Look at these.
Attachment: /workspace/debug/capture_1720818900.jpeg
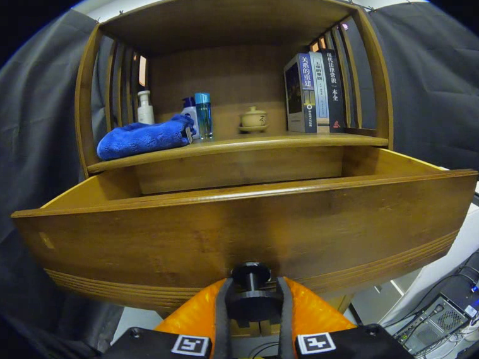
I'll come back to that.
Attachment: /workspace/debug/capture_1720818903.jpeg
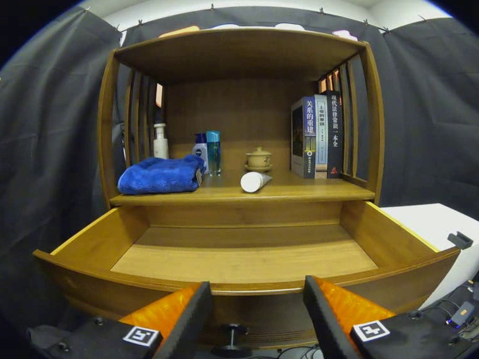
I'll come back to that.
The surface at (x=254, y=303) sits 14.2 centimeters from the camera.
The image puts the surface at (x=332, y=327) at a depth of 6.4 centimeters.
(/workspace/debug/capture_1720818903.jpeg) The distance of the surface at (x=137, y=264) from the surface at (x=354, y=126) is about 60.1 centimeters.
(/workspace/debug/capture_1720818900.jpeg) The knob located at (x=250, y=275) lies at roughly 13.1 centimeters from the camera.
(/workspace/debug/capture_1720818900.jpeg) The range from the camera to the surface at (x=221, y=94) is 62.2 centimeters.
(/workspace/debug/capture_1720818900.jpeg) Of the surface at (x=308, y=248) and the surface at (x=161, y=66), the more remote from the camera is the surface at (x=161, y=66).
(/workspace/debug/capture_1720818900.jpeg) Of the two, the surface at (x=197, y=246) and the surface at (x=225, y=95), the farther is the surface at (x=225, y=95).
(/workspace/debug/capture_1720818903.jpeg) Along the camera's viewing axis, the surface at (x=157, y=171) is 41.7 centimeters out.
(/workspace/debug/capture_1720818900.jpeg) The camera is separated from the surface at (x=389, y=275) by 14.3 centimeters.
